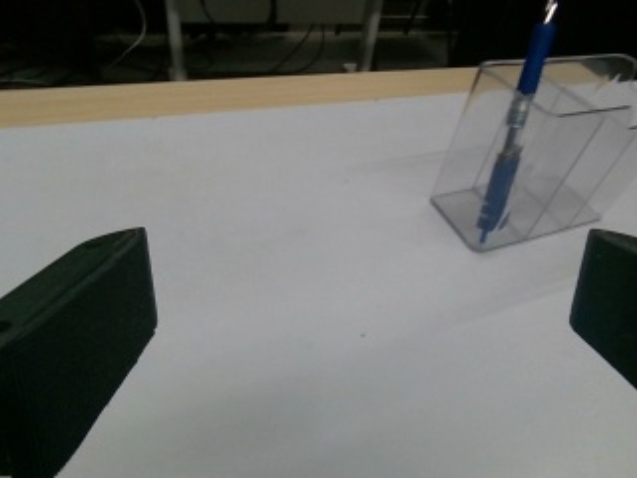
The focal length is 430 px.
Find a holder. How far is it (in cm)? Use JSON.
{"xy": [596, 130], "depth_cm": 23.0}
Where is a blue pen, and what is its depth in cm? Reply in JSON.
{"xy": [490, 218], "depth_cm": 26.4}
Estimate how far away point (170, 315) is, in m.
0.216
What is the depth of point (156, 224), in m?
0.259
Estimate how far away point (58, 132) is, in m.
0.310
